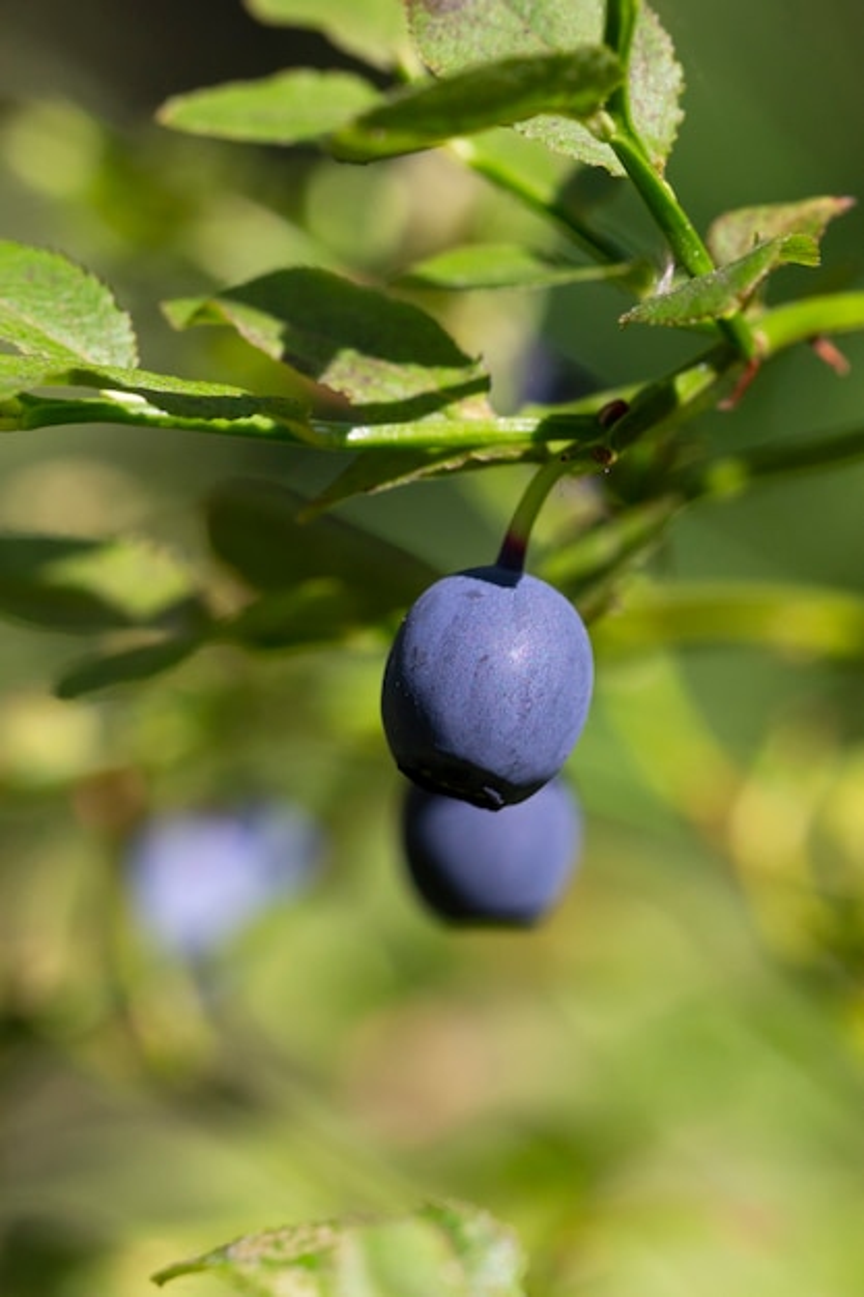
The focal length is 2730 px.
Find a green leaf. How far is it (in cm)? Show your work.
Pixel: (373, 1256)
Edges: (154, 1277), (519, 1252)
Span in pixels = √((519 − 154)² + (1277 − 1252)²) = 366 px
Actual span ≈ 1.6 cm
Distance from the camera = focal length × actual span / span in pixels = 2730 × 1.6 / 366 = 11.9 cm
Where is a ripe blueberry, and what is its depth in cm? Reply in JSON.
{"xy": [487, 686], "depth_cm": 10.5}
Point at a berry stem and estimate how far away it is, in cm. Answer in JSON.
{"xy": [529, 514], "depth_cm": 10.9}
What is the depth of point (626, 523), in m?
0.125
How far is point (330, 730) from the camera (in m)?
0.176
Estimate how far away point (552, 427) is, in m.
0.106
